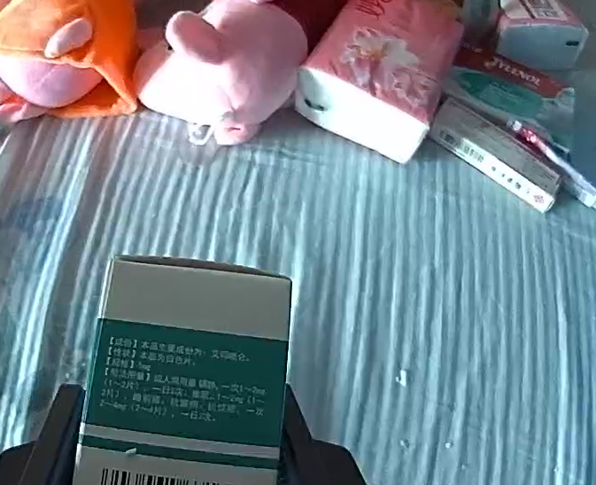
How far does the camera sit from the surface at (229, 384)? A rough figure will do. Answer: 9 cm
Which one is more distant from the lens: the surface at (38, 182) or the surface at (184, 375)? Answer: the surface at (38, 182)
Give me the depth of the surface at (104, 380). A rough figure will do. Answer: 9 cm
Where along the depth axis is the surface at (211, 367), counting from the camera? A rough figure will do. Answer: 9 cm
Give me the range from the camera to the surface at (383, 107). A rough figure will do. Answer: 33 cm
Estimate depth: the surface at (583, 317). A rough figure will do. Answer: 32 cm
